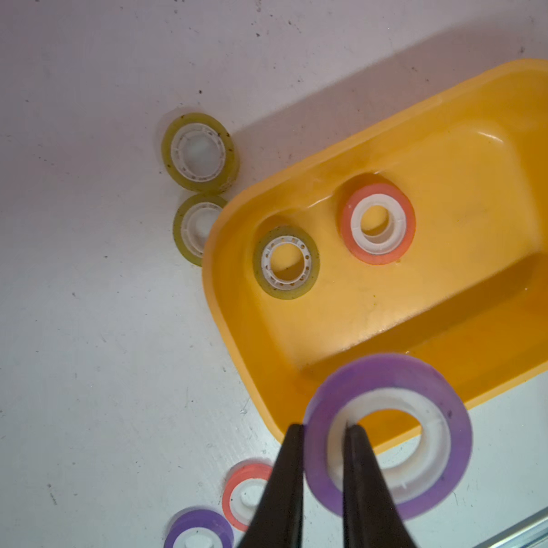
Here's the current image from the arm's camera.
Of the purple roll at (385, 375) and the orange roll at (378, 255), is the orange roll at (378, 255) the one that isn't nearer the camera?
Yes
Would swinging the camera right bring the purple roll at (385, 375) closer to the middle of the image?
Yes
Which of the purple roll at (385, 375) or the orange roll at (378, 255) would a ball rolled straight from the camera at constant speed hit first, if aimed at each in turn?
The purple roll
